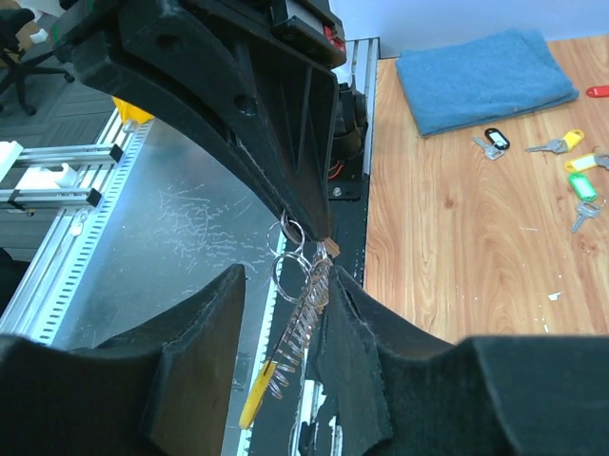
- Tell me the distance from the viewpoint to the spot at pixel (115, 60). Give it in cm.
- 11.3 cm
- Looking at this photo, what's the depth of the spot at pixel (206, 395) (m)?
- 0.085 m
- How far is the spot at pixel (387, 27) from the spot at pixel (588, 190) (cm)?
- 48.3 cm
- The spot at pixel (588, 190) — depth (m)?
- 0.490 m
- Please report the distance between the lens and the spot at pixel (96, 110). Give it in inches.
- 93.2 in
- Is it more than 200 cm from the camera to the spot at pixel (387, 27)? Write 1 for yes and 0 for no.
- 0
